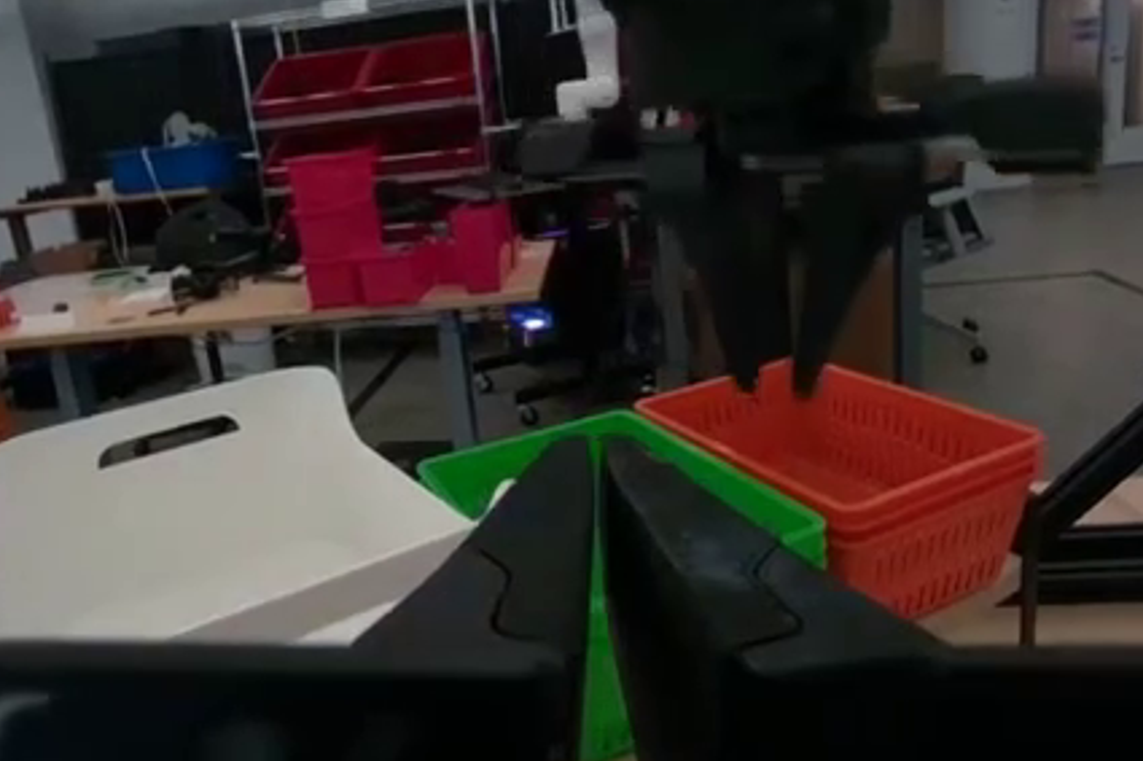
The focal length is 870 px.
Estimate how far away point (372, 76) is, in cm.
367.3
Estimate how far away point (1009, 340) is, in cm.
347.4
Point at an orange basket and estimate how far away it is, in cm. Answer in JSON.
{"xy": [956, 479], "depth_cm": 33.8}
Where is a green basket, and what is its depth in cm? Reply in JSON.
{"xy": [463, 474], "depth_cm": 41.1}
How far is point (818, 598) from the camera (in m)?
0.066
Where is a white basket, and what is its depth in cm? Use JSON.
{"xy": [256, 536], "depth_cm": 38.1}
